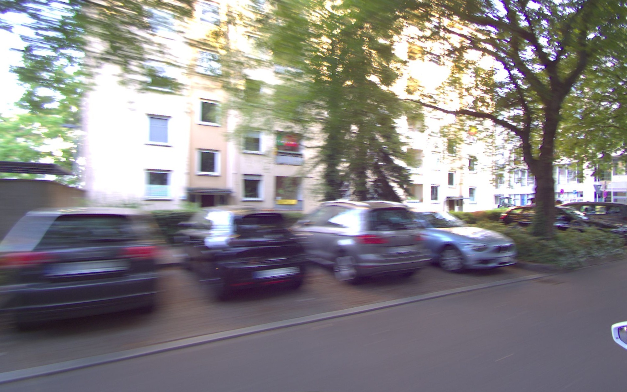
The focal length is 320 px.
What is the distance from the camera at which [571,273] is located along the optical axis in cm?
718

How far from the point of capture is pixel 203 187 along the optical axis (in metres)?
17.8

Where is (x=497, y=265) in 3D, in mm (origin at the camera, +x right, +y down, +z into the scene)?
(4540, 1614, 8044)

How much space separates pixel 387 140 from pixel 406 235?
10.2 metres

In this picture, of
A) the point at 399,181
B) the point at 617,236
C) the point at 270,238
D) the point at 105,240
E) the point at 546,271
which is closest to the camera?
the point at 105,240

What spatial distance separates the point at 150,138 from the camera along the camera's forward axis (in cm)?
1700

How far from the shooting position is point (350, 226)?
6.21 metres

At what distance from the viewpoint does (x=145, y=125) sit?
16.8m

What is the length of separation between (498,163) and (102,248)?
54.3 feet

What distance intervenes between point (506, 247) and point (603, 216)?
9429 millimetres

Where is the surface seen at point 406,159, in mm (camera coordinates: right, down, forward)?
(4622, -1931, 16471)

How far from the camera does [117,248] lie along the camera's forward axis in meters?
3.85

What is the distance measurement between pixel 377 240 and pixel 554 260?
5.08 metres

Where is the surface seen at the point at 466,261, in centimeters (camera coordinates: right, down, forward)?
(335, 136, 716)

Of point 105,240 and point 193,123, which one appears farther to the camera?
point 193,123

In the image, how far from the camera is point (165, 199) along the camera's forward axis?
17.2 metres

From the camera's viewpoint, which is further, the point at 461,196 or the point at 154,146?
the point at 461,196

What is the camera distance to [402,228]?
613 cm

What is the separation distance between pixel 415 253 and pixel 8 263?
27.5 feet

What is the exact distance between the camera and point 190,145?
59.3 ft

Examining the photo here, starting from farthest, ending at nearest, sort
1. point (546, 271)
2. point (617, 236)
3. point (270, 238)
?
point (617, 236), point (546, 271), point (270, 238)

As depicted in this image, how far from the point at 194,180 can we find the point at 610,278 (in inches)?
690

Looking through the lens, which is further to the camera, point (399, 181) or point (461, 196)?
point (461, 196)
